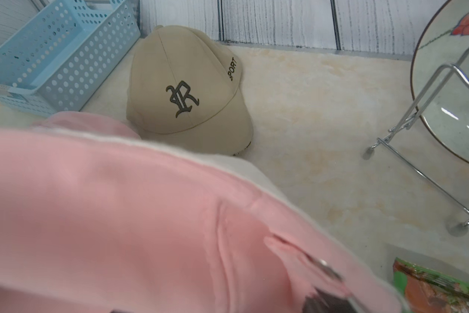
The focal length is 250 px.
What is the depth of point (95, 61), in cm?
47.3
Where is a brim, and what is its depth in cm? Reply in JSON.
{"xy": [223, 135], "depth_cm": 34.4}
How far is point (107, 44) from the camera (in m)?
0.489
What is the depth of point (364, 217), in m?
0.278
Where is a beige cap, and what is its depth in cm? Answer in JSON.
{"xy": [185, 102], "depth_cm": 34.8}
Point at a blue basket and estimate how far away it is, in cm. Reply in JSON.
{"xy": [23, 73], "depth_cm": 53.4}
